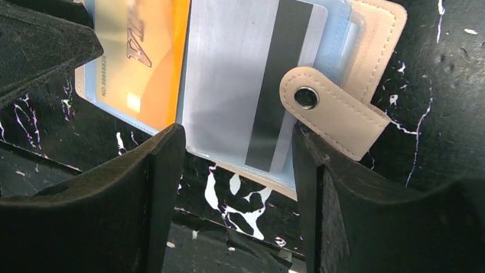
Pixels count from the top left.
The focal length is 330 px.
What is the lateral distance, with direction, from the gripper tips to the silver VIP card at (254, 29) in cm?
-> 0.8 centimeters right
how far ahead along the gripper direction is the silver VIP card
Use cm.
-> 2.4 centimeters
